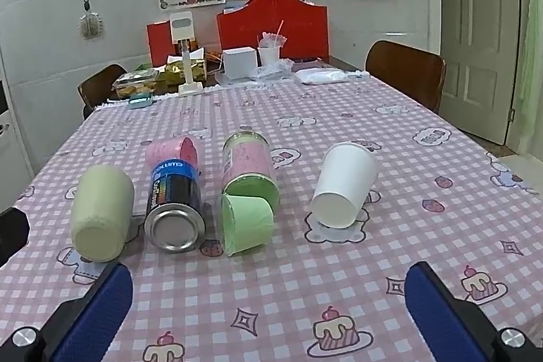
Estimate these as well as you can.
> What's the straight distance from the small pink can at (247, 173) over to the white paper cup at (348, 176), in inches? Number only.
4.4
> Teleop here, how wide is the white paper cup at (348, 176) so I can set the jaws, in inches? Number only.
2.2
